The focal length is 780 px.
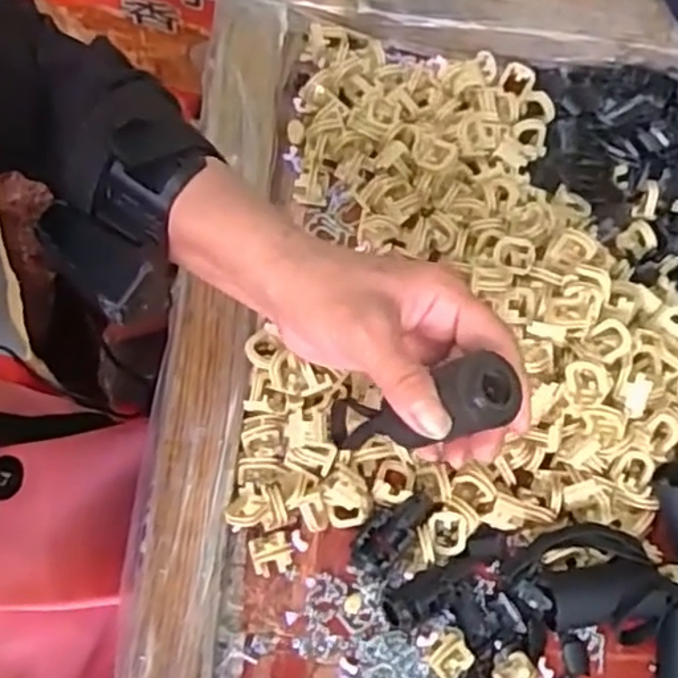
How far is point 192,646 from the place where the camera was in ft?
1.320

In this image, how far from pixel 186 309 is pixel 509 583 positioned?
0.786 ft

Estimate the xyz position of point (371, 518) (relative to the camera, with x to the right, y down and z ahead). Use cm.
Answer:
(1.8, 10.1, 43.8)

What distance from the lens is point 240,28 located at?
1.683ft

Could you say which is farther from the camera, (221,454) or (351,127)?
(351,127)

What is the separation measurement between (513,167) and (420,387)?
0.773 feet

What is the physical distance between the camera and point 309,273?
1.080 feet

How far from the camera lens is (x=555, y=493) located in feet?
1.449

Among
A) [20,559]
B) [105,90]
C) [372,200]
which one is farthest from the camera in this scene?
[372,200]

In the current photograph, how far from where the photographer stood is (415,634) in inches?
16.73

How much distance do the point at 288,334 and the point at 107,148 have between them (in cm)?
11.2

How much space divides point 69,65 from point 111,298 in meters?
0.113

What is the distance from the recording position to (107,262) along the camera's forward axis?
357 mm

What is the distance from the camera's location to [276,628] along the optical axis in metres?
0.424

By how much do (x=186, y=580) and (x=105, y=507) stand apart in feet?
0.322

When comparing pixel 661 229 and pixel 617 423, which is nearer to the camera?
pixel 617 423

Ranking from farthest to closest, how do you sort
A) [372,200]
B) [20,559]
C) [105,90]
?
[372,200]
[20,559]
[105,90]

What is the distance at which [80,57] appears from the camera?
0.372 meters

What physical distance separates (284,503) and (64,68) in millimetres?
244

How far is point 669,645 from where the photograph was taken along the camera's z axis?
0.426 meters

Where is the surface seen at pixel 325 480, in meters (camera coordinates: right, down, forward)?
(-0.008, 0.079, 0.435)

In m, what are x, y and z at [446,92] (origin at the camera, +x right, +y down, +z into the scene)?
(0.070, -0.160, 0.514)

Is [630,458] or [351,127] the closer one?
[630,458]
